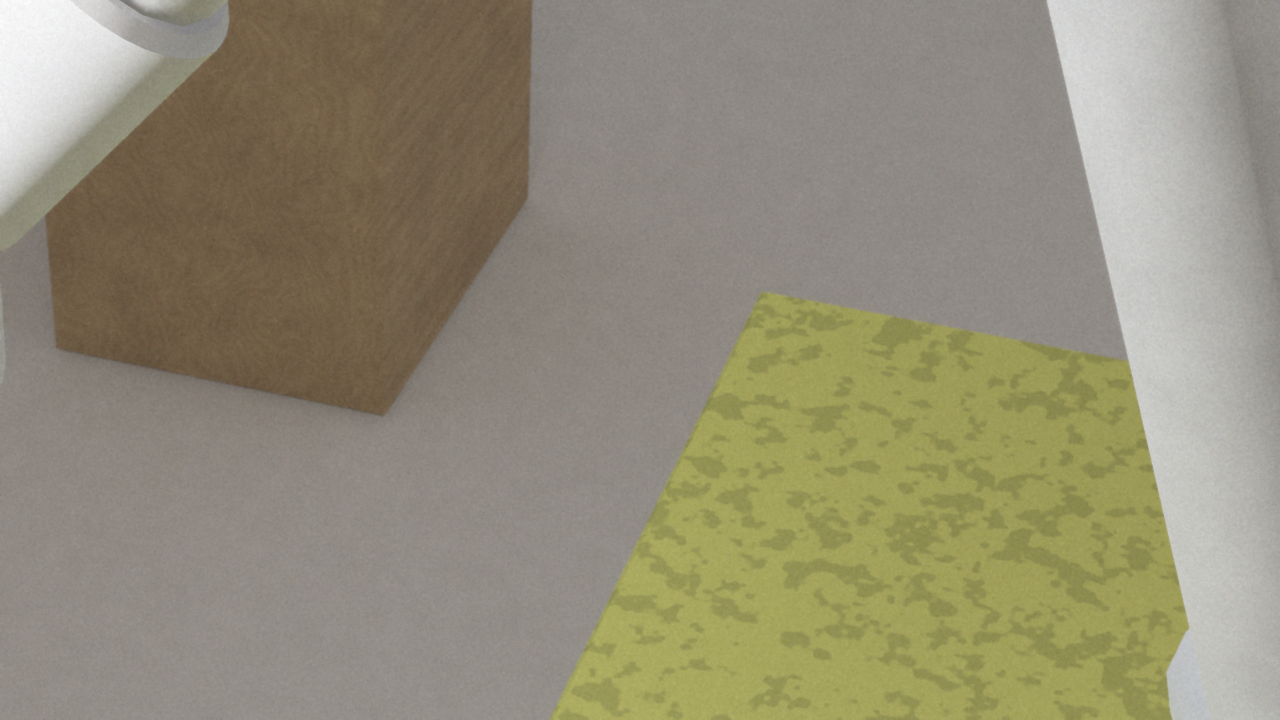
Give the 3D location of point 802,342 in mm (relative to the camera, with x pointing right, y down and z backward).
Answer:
(65, -7, -1165)

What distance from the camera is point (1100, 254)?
9.456ft

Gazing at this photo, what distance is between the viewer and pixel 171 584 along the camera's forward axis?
7.831 ft

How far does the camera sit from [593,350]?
106.37 inches

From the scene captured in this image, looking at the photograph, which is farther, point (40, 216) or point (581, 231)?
point (581, 231)

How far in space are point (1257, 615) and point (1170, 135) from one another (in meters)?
0.12

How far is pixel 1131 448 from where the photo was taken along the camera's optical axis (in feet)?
3.65

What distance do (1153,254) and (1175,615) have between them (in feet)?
1.58

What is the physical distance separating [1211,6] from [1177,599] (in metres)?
0.53

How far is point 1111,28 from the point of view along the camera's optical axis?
0.54 metres

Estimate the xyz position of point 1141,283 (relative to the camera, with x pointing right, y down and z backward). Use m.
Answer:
(0.099, -0.015, -0.575)

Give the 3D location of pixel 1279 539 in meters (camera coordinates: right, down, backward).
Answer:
(0.133, 0.037, -0.603)

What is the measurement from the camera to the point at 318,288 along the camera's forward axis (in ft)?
8.33

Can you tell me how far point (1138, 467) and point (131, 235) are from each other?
1.61 m

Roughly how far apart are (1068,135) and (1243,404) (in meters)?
2.53

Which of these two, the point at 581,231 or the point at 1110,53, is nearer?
the point at 1110,53

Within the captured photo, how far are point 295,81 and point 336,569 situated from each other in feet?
1.34

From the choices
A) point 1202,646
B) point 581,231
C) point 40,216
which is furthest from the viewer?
point 581,231

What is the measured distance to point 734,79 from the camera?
3.16m

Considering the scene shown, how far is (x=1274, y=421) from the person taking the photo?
58.7 centimetres

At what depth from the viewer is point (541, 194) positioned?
2.94 m

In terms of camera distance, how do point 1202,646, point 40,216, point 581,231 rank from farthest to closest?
point 581,231
point 1202,646
point 40,216
